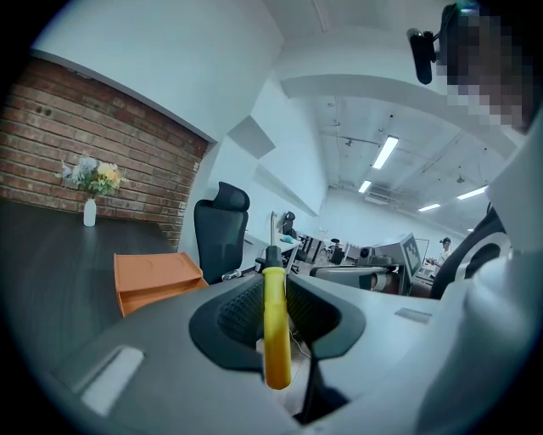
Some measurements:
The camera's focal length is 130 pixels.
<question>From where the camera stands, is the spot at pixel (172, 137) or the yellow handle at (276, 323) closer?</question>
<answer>The yellow handle at (276, 323) is closest.</answer>
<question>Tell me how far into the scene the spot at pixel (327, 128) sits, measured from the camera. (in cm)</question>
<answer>The spot at pixel (327, 128) sits about 234.1 cm away.</answer>
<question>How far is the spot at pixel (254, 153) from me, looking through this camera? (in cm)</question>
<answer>102.2 cm, roughly.</answer>
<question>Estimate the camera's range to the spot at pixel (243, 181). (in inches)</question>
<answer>About 40.6 in.</answer>
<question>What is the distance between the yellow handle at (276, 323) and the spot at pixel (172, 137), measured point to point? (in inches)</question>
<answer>My estimate is 39.5 in.</answer>
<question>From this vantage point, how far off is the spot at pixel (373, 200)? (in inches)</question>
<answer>Looks like 161.1 in.</answer>
